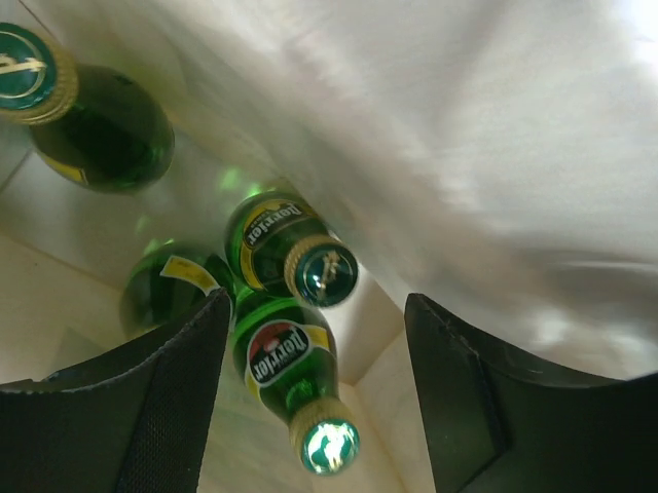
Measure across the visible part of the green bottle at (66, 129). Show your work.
Actual size ≈ 5.1 cm
Edge pixels: (49, 165), (98, 66)
Size in pixels = √((98 - 49)² + (165 - 66)²) = 110 px
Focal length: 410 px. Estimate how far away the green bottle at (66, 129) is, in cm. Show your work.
Distance = focal length × actual size / size in pixels = 410 × 5.1 / 110 = 19.0 cm
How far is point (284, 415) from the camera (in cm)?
19.1
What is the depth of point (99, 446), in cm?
6.0
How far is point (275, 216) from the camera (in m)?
0.214
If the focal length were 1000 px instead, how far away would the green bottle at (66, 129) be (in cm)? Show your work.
Distance = focal length × actual size / size in pixels = 1000 × 5.1 / 110 = 46.4 cm
